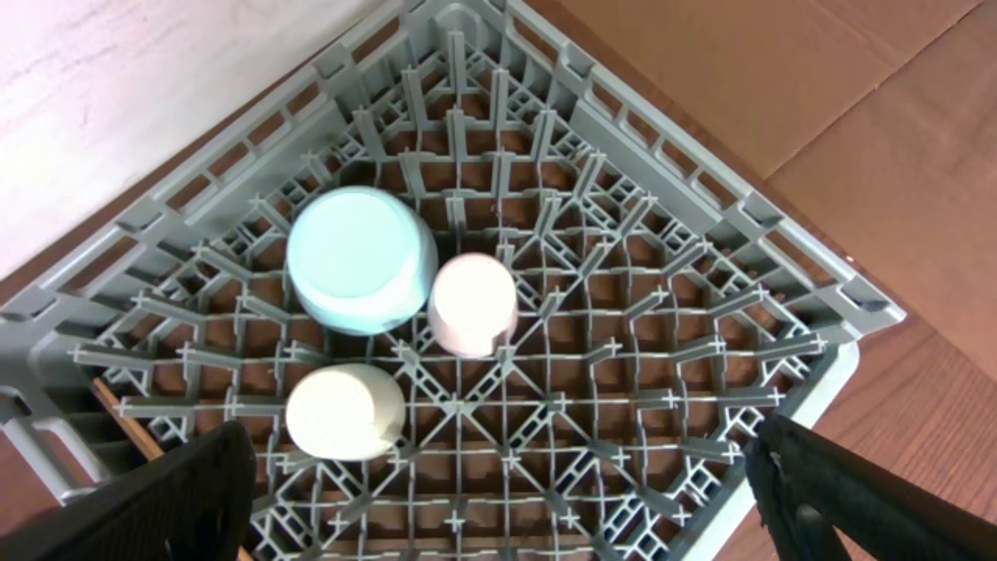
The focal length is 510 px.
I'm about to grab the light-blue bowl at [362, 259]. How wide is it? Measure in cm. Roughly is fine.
11 cm
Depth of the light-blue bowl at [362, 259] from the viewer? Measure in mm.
367 mm
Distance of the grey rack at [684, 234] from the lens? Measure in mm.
460 mm
